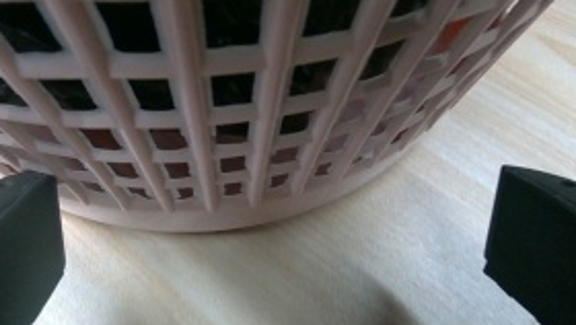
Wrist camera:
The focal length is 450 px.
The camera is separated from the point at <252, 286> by 12 cm.
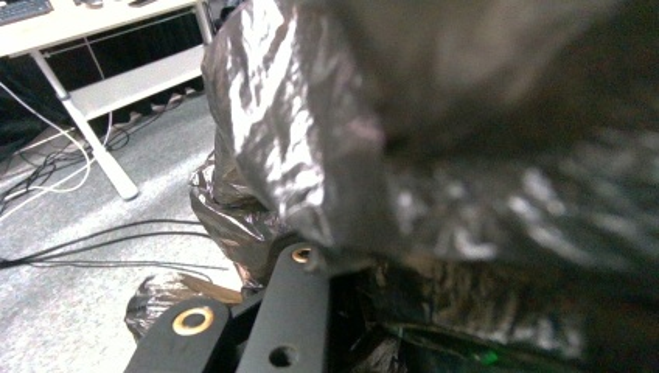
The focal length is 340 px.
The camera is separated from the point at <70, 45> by 152 cm.
